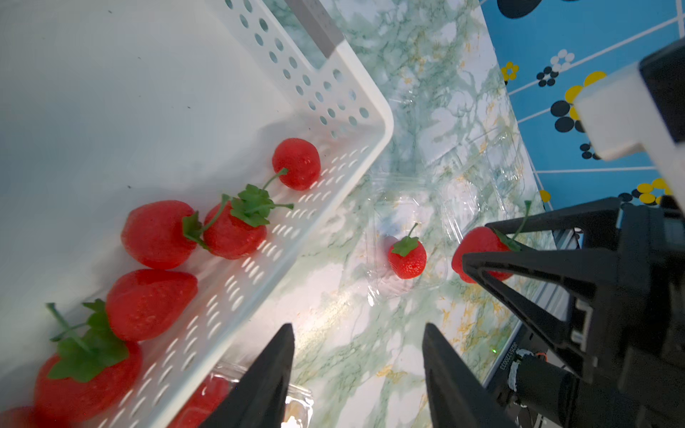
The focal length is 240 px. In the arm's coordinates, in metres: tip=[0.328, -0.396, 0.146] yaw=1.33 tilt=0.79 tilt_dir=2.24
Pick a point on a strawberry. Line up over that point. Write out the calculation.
Strawberry: pixel (151, 295)
Going straight down, the gripper lands at: (273, 283)
Error right in the picture ~ -0.078 m
Error up in the picture ~ 0.007 m (measured in the arm's xy plane; from this camera angle, the point appears below the landing spot)
Picture right, in the arm's axes = (cos(yaw), sin(yaw)) = (cos(1.33), sin(1.33)) = (0.238, 0.971)
Picture up, in the arm's axes = (-sin(yaw), cos(yaw)) = (-0.971, 0.238)
Move = error right * picture right + error up * picture up = -0.078 * (0.238, 0.971) + 0.007 * (-0.971, 0.238) = (-0.025, -0.074) m
Target = tip + move = (0.328, -0.396) + (-0.025, -0.074) = (0.303, -0.470) m
Length of the move = sqrt((-0.025)**2 + (-0.074)**2) = 0.078 m
Lined up to begin with (within 0.02 m)? 0.078 >= 0.02, so no
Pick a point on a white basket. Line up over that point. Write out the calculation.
White basket: pixel (148, 97)
Going straight down, the gripper lands at: (273, 283)
Error right in the picture ~ -0.092 m
Error up in the picture ~ 0.129 m
Picture right, in the arm's axes = (cos(yaw), sin(yaw)) = (cos(1.33), sin(1.33)) = (0.238, 0.971)
Picture up, in the arm's axes = (-sin(yaw), cos(yaw)) = (-0.971, 0.238)
Move = error right * picture right + error up * picture up = -0.092 * (0.238, 0.971) + 0.129 * (-0.971, 0.238) = (-0.147, -0.059) m
Target = tip + move = (0.328, -0.396) + (-0.147, -0.059) = (0.181, -0.455) m
Length of the move = sqrt((-0.147)**2 + (-0.059)**2) = 0.158 m
Lined up to begin with (within 0.02 m)? 0.158 >= 0.02, so no
